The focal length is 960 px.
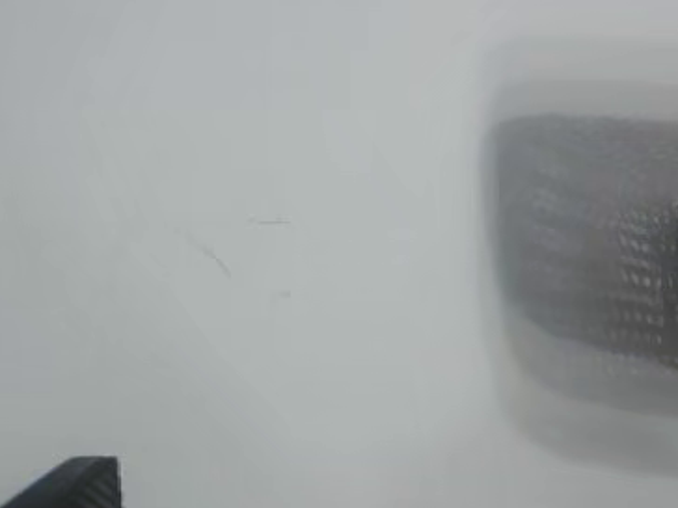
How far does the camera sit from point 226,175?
0.485m

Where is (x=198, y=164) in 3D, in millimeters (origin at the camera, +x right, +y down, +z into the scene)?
(-69, -44, 489)

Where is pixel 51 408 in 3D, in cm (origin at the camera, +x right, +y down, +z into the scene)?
(-11.5, 6.2, 39.7)

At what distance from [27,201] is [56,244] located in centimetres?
3.2

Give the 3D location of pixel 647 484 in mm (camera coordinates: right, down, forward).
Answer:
(124, 93, 377)

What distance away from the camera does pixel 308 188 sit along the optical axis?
48.0 centimetres

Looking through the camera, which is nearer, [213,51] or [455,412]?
[455,412]

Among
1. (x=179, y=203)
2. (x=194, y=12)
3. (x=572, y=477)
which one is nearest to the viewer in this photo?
(x=572, y=477)

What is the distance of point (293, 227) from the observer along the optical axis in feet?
1.518

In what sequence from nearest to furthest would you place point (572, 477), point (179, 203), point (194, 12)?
point (572, 477), point (179, 203), point (194, 12)

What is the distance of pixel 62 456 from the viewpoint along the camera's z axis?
0.383 metres

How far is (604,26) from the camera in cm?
56.7

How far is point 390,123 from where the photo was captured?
51.1 centimetres

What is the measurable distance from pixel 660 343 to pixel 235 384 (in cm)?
18.9

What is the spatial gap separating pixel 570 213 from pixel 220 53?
21.4cm

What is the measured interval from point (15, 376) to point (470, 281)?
200mm

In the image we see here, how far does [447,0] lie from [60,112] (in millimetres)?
232

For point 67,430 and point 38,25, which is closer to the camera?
point 67,430

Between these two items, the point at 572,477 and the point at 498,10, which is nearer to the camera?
the point at 572,477

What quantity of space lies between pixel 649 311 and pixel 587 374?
0.160 feet

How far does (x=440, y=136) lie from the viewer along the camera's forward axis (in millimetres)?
506

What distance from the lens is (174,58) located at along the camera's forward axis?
54.0cm

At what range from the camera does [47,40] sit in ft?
1.795
